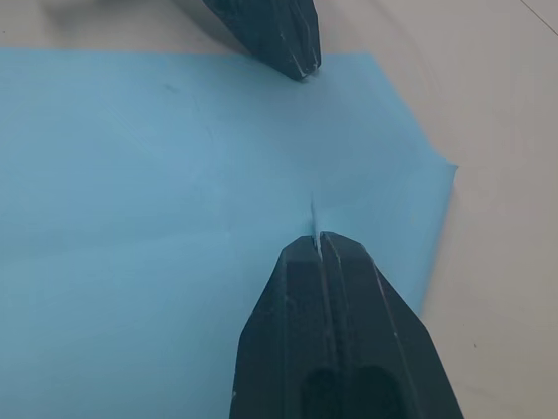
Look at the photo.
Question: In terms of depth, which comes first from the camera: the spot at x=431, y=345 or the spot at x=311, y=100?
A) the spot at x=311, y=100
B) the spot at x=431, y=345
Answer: B

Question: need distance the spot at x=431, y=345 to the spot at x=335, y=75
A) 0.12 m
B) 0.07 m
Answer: A

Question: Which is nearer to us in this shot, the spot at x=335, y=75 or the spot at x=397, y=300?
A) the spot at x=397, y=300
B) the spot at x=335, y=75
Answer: A

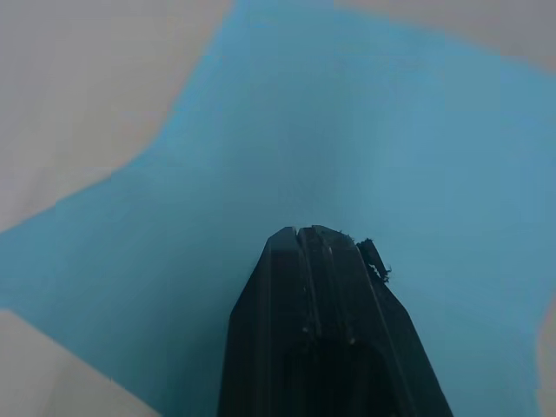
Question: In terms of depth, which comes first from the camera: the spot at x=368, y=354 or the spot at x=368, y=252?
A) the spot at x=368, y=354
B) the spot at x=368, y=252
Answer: A

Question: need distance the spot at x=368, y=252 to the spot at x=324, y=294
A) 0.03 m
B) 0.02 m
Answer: A

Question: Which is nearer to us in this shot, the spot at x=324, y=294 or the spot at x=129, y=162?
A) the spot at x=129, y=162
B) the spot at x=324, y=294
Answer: B

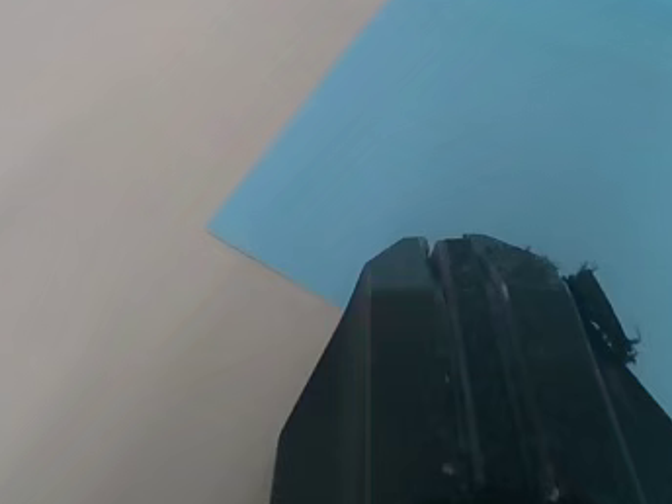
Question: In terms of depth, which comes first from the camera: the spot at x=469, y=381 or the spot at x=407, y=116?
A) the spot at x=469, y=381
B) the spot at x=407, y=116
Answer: A

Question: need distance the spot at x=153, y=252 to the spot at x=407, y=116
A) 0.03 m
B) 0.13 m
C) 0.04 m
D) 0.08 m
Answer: C

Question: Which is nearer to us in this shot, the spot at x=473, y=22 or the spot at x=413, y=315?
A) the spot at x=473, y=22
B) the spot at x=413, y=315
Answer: B

